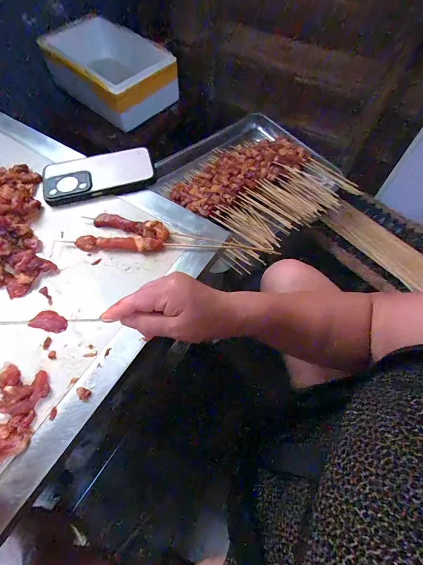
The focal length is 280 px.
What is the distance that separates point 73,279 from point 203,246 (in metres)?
0.178

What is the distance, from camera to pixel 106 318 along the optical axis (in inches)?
11.28

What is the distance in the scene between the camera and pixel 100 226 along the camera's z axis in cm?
40.9

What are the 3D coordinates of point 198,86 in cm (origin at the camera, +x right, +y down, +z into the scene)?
(-3.2, -50.1, 72.3)

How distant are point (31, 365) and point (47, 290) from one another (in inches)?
3.71

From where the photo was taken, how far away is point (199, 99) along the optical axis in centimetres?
76.8

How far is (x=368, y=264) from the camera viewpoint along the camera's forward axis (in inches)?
27.00

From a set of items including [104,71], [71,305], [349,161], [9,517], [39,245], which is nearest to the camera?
[9,517]

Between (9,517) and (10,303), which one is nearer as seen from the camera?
(9,517)

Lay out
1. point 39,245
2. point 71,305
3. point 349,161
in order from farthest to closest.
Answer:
1. point 349,161
2. point 39,245
3. point 71,305

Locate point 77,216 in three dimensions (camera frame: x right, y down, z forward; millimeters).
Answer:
(-198, -97, 417)

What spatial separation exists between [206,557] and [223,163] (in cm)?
69.5

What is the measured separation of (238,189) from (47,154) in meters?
0.380

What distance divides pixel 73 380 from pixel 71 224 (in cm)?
22.3

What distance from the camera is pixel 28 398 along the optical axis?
30.2 centimetres

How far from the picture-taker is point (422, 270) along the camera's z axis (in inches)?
26.55

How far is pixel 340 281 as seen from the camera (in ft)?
2.233

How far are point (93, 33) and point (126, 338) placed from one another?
1126mm

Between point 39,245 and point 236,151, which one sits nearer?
point 39,245

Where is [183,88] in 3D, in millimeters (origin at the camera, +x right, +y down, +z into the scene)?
(-75, -523, 763)

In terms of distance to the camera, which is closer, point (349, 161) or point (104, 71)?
point (349, 161)

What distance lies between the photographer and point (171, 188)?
2.162 feet

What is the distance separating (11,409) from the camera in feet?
0.967
